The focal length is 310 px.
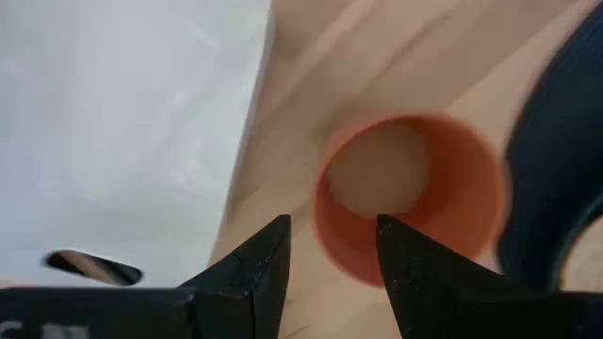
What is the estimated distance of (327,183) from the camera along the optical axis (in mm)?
232

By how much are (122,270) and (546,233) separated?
30.3cm

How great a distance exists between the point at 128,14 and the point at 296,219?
0.19 meters

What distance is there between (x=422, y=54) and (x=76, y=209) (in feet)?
0.85

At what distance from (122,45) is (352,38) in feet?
0.52

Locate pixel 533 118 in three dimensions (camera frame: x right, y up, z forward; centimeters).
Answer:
(16.1, 3.8, 21.2)

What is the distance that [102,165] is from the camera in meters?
0.22

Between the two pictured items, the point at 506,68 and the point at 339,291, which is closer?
the point at 506,68

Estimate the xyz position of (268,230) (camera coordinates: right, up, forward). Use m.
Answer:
(-0.011, -0.017, 0.091)

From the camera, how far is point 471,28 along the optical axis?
201mm

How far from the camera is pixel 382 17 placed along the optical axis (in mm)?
202

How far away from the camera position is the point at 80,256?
0.19 metres

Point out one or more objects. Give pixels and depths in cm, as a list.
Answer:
- cup [405,188]: 23.1 cm

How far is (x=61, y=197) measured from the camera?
20.5 centimetres

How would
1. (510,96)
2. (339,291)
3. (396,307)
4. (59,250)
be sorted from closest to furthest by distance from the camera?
(396,307) < (59,250) < (510,96) < (339,291)

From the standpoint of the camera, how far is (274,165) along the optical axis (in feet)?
0.77

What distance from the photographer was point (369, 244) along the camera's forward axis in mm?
160

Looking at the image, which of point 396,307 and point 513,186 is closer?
point 396,307
